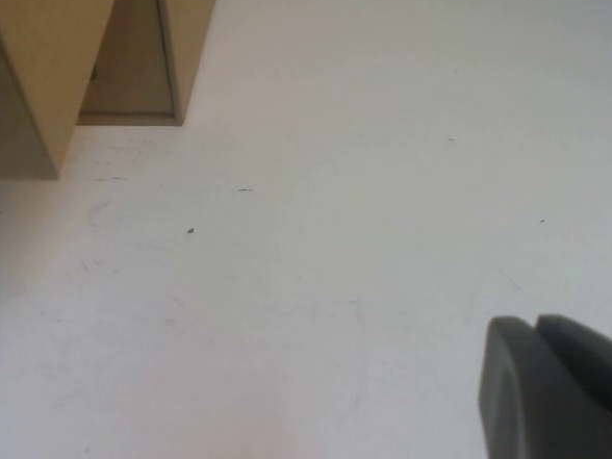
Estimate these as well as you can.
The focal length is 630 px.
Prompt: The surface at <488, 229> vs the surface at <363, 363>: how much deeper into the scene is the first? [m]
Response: 0.071 m.

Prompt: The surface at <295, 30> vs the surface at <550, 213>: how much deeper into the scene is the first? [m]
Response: 0.196 m.

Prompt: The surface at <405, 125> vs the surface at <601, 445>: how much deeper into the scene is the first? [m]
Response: 0.363 m.

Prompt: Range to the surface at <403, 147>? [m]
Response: 0.413 m.

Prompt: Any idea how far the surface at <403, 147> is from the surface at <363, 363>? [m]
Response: 0.180 m.

